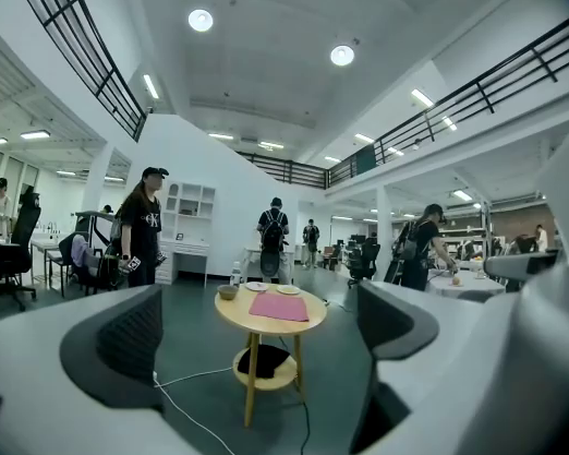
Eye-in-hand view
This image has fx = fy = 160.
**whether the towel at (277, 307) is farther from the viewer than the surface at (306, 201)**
No.

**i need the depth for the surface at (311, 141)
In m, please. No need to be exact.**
About 7.27 m.

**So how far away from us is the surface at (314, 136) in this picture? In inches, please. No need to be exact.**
About 273 in.

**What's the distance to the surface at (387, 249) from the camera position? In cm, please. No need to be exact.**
About 354 cm.

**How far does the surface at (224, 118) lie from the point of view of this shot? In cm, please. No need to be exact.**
About 596 cm.

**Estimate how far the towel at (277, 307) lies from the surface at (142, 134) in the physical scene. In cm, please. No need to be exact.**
About 445 cm.

